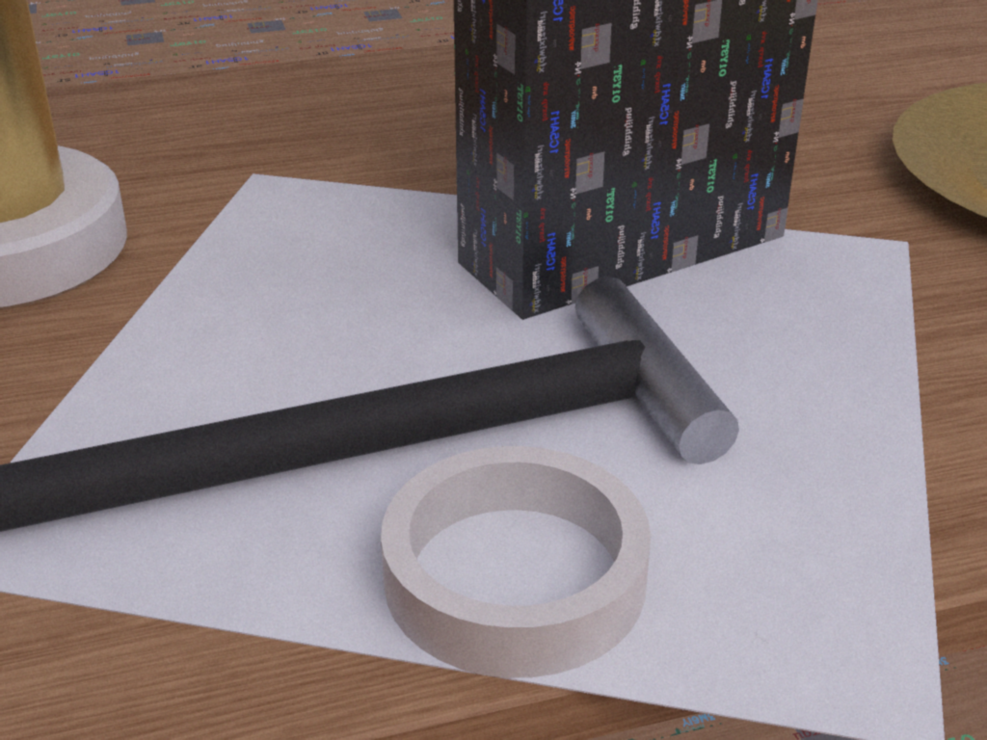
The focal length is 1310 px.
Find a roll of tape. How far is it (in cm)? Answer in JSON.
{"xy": [518, 627], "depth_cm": 42.6}
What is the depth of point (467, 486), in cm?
49.7
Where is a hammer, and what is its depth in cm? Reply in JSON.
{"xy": [390, 420], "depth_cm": 52.5}
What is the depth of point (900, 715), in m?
0.43
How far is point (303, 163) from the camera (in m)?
0.76
